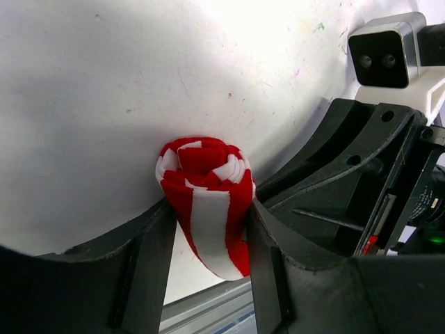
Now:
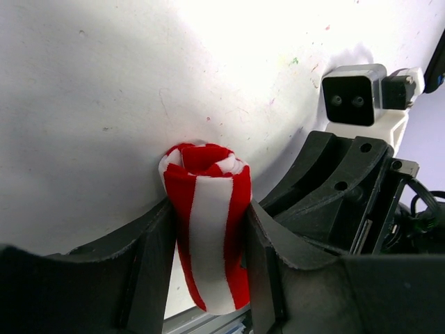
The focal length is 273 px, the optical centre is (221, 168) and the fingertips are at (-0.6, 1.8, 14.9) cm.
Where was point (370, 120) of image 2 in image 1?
[404, 81]
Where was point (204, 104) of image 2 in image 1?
[225, 80]
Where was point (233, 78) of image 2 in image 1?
[253, 51]
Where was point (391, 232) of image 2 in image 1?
[429, 206]
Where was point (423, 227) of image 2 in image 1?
out of view
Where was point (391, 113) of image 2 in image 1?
[435, 69]
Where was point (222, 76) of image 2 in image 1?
[242, 49]
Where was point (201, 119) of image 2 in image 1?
[223, 95]
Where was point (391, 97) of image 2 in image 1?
[430, 52]
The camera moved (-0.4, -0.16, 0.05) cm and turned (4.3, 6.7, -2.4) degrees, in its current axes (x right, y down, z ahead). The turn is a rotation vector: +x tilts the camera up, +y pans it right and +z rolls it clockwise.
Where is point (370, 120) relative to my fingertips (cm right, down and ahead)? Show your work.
Same point in image 1: (404, 81)
Lens distortion: small
Corrected for the turn = (404, 81) rotated by (-4.3, -6.7, 2.4) degrees = (361, 114)
Shift in x = 361 - 370 = -9 px, too small to triangulate
Depth by eye ≈ 20.6 cm
Right of the camera ≈ 11.4 cm
Down from the camera ≈ -3.7 cm
From the fingertips = (right, down, depth) - fingertips = (11.4, -3.7, 20.6) - (-0.6, 1.8, 14.9) = (12.0, -5.5, 5.7) cm
Between the fingers? no
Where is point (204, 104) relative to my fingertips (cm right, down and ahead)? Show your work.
Same point in image 1: (225, 80)
Lens distortion: small
Corrected for the turn = (225, 80) rotated by (-4.3, -6.7, 2.4) degrees = (196, 101)
Shift in x = 196 - 204 = -8 px, too small to triangulate
Depth by eye ≈ 14.0 cm
Right of the camera = (x - centre x) × depth / focal length = (204 - 221) × 14.0 / 273 = -0.9 cm
Down from the camera = (y - centre y) × depth / focal length = (104 - 168) × 14.0 / 273 = -3.3 cm
From the fingertips = (right, down, depth) - fingertips = (-0.9, -3.3, 14.0) - (-0.6, 1.8, 14.9) = (-0.3, -5.1, -0.9) cm
Between the fingers? no
